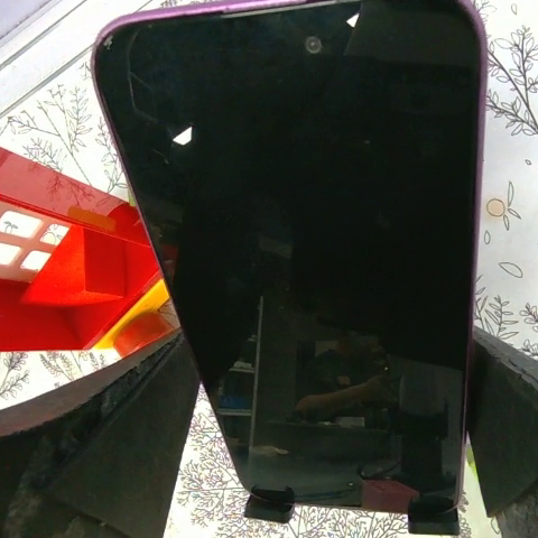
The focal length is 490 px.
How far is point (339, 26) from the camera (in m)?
0.077
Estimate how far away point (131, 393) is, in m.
0.099
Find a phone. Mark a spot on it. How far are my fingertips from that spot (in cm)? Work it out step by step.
Where the fingertips would meet: at (325, 334), depth ≈ 14.9 cm
Phone: at (293, 107), depth ≈ 8.5 cm
Ahead = object depth − fingertip depth = 8.5 − 14.9 = -6.4 cm
Right of the fingertips ≈ -0.5 cm
Down from the fingertips ≈ -4.8 cm
Straight-line distance = √(ahead² + right² + down²) = √((-6.4)² + (-0.5)² + (-4.8)²) = 8.0 cm
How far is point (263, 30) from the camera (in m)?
0.079
